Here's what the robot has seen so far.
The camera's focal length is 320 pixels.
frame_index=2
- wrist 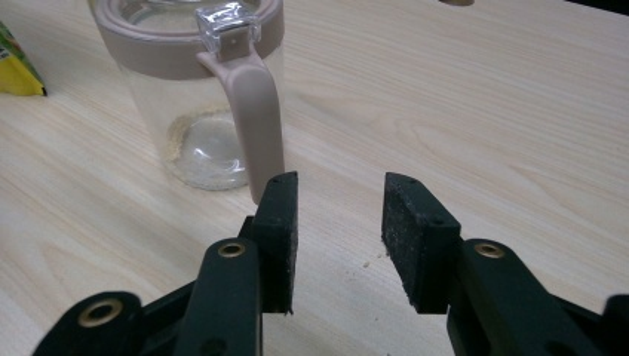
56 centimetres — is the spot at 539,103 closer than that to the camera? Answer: yes
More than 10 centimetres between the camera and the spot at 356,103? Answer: yes
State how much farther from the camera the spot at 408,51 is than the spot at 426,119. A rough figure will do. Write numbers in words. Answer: six centimetres
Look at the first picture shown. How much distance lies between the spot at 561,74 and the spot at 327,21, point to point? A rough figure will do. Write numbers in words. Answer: twenty-three centimetres
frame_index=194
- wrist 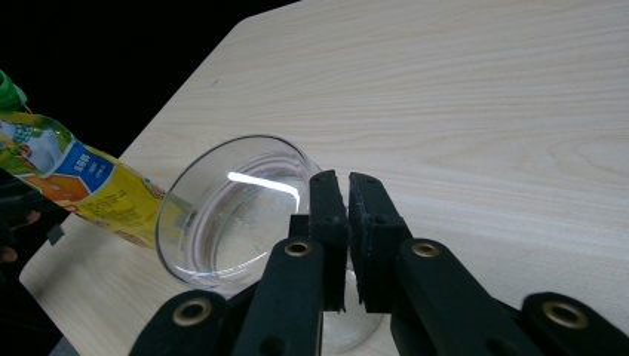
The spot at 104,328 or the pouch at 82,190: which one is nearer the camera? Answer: the pouch at 82,190
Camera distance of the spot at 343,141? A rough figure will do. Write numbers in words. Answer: thirty centimetres
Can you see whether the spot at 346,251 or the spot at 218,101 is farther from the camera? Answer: the spot at 218,101
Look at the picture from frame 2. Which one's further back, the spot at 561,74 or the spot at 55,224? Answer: the spot at 561,74
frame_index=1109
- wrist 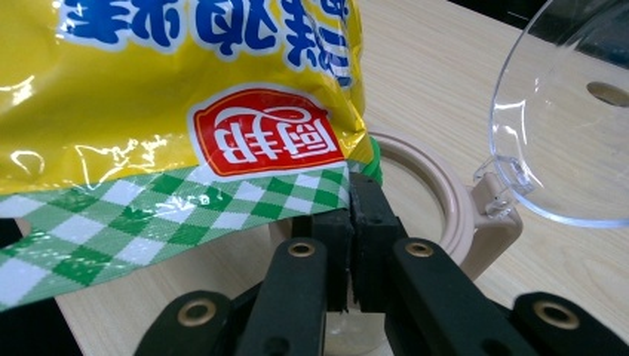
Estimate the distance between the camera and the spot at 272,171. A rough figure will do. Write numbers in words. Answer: nine centimetres
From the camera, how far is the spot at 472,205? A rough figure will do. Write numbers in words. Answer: thirteen centimetres
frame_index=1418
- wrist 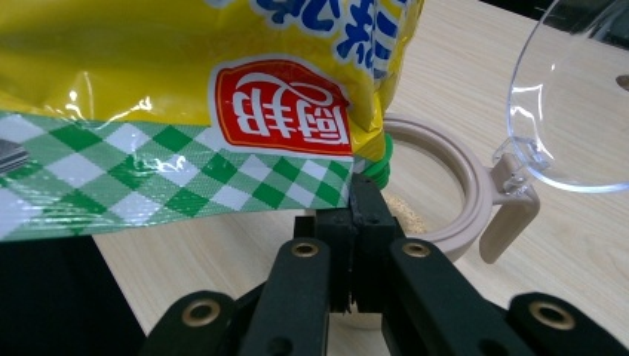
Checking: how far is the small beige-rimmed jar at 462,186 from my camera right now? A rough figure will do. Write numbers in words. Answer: fourteen centimetres
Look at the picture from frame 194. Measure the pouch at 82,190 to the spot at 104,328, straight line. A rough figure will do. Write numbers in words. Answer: fifteen centimetres
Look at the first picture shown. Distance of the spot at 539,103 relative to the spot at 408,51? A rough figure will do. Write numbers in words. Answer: twelve centimetres
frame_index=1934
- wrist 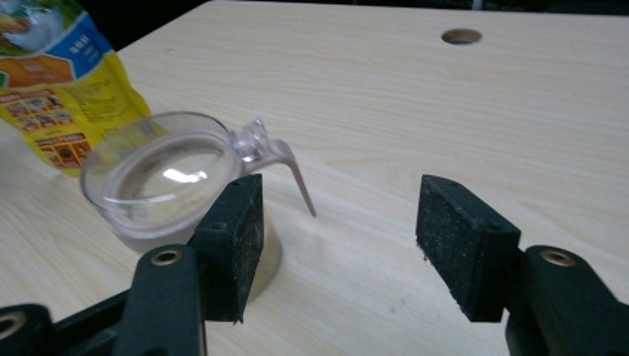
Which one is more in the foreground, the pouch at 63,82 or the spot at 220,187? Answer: the spot at 220,187
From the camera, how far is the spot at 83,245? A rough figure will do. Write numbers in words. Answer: twenty-seven centimetres
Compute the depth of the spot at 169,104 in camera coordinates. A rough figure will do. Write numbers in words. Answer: forty-two centimetres
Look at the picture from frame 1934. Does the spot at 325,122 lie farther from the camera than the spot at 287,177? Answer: yes
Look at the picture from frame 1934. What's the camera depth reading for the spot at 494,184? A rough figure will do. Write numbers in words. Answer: twenty-five centimetres
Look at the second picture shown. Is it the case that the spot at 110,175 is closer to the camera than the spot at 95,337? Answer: yes
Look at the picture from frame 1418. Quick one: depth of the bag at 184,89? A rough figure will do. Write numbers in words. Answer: eight centimetres
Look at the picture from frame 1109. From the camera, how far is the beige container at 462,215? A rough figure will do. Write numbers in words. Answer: twelve centimetres
